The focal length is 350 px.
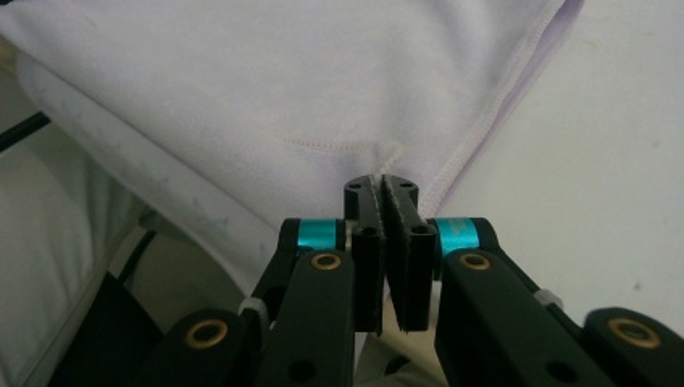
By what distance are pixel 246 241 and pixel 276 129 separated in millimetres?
59

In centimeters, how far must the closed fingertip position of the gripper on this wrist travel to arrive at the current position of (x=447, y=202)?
6.2

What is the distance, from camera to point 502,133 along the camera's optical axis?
0.592ft

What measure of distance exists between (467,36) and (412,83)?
48 mm

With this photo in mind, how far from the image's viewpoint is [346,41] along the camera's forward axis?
0.712 feet

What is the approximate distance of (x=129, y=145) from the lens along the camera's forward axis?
0.185 metres

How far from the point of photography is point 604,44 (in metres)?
0.214

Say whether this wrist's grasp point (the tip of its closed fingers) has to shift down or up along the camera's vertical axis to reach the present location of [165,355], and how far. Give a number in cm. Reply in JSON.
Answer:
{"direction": "down", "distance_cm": 1.8}

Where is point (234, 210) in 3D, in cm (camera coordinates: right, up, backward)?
(-4.9, -0.8, -16.0)

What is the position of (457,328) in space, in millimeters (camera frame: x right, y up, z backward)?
(22, -26, -67)

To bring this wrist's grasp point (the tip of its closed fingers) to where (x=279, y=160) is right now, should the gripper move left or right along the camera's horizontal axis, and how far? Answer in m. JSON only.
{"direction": "left", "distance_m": 0.036}

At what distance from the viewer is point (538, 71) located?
0.204 metres

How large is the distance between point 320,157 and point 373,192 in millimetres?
67

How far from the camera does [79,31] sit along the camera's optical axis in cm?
19.2

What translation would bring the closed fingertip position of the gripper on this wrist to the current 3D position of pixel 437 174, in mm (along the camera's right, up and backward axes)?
(32, 14, -35)

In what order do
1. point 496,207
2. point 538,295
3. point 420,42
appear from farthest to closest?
point 420,42, point 496,207, point 538,295

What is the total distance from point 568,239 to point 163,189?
0.603 feet

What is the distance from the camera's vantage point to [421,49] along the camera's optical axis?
0.201m

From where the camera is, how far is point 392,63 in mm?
199

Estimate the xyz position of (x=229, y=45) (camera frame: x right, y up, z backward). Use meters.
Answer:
(-0.071, 0.094, -0.223)

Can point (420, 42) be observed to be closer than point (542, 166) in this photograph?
No

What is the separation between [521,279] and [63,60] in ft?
0.793

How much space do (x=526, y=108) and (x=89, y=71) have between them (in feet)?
0.769

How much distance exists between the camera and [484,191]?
16.1cm

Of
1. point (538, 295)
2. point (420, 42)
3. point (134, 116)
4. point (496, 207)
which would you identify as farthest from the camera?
point (420, 42)
